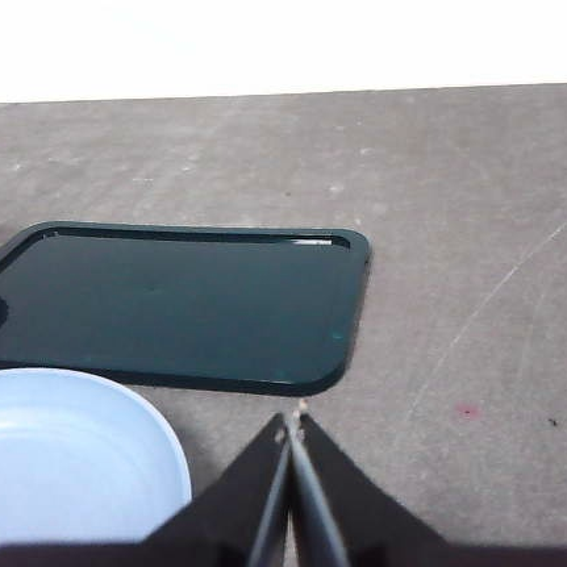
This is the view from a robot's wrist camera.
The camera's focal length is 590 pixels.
Q: How far sideways must you move the gripper to be aligned with the plate at [17, 447]?
[A] 132 mm right
[B] 132 mm left
A: [B]
Q: Give the straight-line distance between the flat black tray at [155, 303] and the tool tip.
[A] 509 mm
[B] 259 mm
A: [B]
Q: Tell me how much farther the gripper must advance to line up with the plate at [17, 447].
[A] 140 mm
[B] 34 mm
[C] 68 mm
A: [A]
